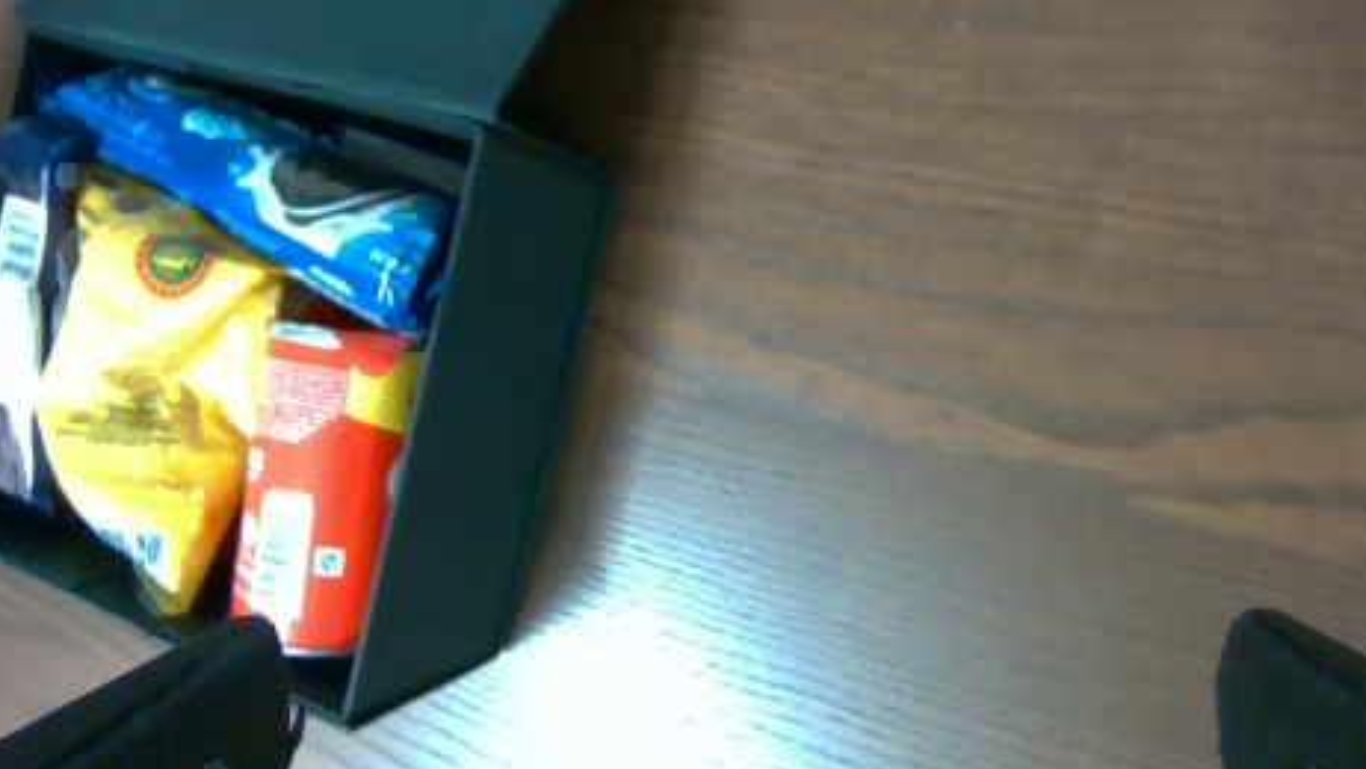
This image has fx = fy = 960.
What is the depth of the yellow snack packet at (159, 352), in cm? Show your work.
Real size: about 11.3 cm
Edge pixels: (118, 544), (190, 209)
Apparent size = sqrt((190 - 118)^2 + (544 - 209)^2) = 343 px
Depth = focal length * real size / apparent size = 960 * 11.3 / 343 = 31.6 cm
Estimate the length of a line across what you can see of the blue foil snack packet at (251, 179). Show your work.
Real size: about 3.9 cm
Edge pixels: (227, 230), (280, 121)
Apparent size = sqrt((280 - 227)^2 + (230 - 121)^2) = 121 px
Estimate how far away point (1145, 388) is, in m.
0.282
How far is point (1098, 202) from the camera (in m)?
0.288
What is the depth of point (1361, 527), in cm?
26.3
